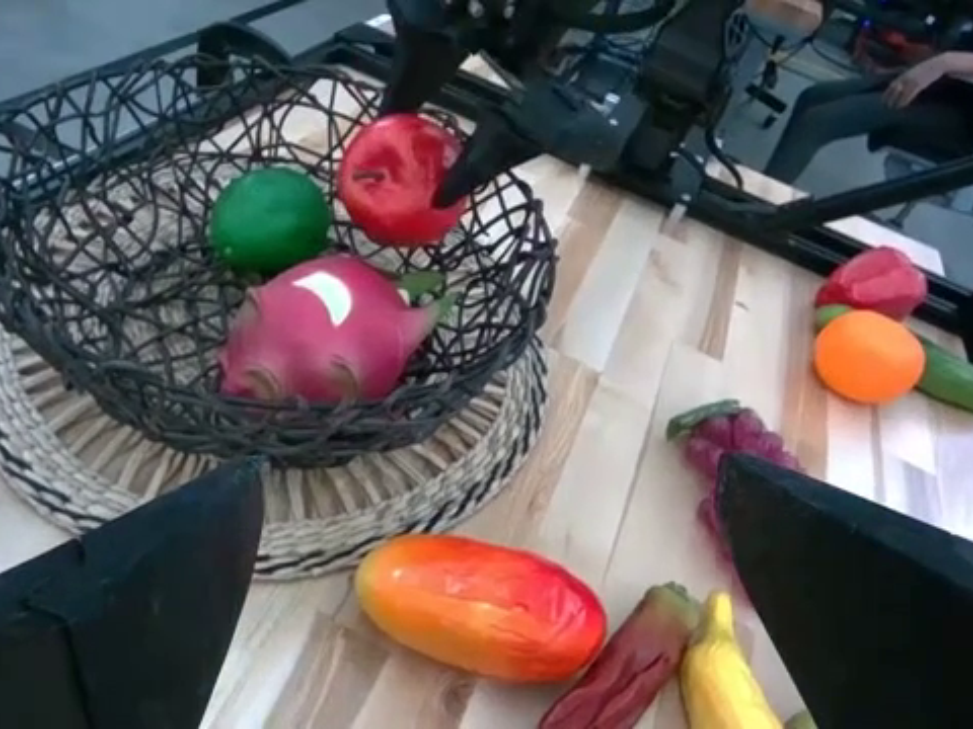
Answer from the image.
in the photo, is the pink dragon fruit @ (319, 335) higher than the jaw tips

Yes.

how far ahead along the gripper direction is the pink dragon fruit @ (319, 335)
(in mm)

204 mm.

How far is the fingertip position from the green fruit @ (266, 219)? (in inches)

13.8 in.

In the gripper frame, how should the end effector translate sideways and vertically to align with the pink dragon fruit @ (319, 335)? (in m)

Left by 0.064 m, down by 0.035 m.

